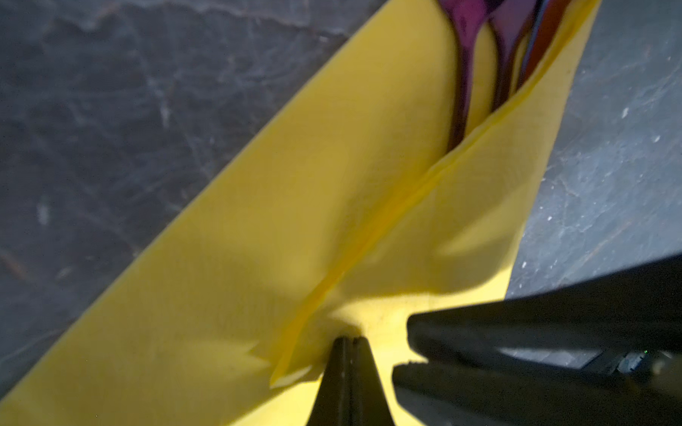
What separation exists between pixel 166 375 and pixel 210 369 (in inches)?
0.42

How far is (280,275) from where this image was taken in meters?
0.074

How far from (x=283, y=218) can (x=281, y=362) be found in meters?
0.047

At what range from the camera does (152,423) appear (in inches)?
2.89

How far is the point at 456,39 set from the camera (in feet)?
0.223

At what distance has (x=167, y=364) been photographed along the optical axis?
0.070 meters

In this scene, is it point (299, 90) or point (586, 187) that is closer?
point (299, 90)

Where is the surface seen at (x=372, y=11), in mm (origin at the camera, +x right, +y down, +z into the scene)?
(8, -45, 60)

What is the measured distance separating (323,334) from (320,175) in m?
0.050

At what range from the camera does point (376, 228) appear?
0.257 ft

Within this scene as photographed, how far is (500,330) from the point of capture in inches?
2.35

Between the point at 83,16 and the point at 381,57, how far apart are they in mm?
57

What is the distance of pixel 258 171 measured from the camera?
0.205 feet

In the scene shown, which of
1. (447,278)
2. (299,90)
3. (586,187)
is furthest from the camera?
(586,187)

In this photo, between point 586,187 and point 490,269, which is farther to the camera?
point 586,187

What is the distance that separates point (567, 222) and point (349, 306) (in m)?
0.132

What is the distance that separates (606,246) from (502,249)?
138mm

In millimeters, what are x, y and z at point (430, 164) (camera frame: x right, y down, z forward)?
(28, -14, 78)

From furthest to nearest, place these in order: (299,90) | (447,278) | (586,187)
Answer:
1. (586,187)
2. (447,278)
3. (299,90)

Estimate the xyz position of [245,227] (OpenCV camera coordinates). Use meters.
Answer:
(-0.024, 0.003, 0.065)

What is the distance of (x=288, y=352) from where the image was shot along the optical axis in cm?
8.2

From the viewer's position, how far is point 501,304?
63 mm
